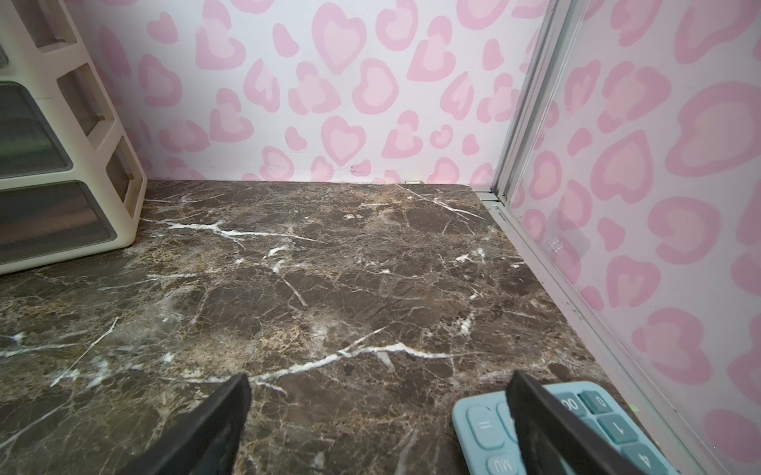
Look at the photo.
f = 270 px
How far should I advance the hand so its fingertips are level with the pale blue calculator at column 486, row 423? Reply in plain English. Looking down the gripper's axis, the fingertips are behind the pale blue calculator at column 486, row 423 by 1.7 inches.
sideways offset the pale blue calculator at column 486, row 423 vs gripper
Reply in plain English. The off-center distance of the pale blue calculator at column 486, row 423 from the gripper centerline is 2.8 inches to the right.
